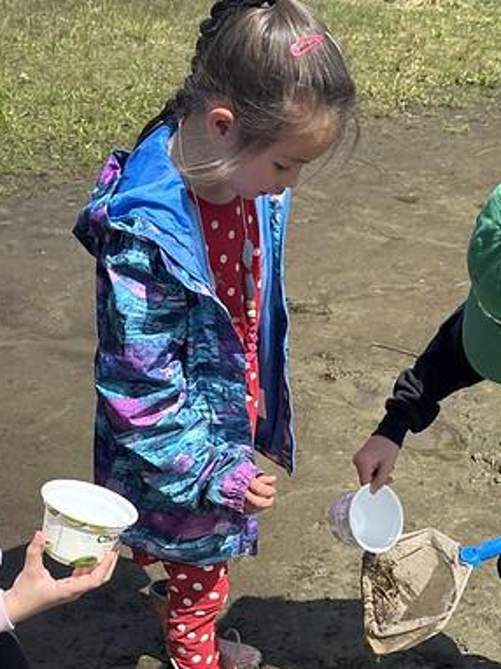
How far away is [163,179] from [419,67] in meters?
7.55

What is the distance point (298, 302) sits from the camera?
15.5 ft

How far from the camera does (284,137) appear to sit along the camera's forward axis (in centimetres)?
184

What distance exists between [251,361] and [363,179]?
167 inches

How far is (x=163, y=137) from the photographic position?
1.95 meters

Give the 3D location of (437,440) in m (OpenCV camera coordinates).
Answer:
(0.69, 0.39, 3.63)

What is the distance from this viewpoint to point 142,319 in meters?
1.82

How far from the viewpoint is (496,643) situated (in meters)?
2.69

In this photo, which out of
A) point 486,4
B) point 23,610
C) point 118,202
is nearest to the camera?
point 23,610

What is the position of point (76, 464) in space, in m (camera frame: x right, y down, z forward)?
(-0.62, 0.47, 3.52)

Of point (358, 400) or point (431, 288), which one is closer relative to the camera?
point (358, 400)

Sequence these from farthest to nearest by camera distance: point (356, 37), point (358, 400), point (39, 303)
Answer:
point (356, 37) > point (39, 303) > point (358, 400)

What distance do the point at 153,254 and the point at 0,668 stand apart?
82cm

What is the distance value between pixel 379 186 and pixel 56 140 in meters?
2.18

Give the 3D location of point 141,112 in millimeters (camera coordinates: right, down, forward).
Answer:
(-787, -1587, 7465)

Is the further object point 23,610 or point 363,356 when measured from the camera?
point 363,356

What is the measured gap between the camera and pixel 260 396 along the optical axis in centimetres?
233

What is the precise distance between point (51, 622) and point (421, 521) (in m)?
1.22

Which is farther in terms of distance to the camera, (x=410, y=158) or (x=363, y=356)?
(x=410, y=158)

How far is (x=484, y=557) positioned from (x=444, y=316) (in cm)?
262

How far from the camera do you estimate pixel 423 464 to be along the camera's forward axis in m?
3.49

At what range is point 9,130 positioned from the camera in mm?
6912

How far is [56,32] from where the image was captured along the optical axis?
10147 millimetres
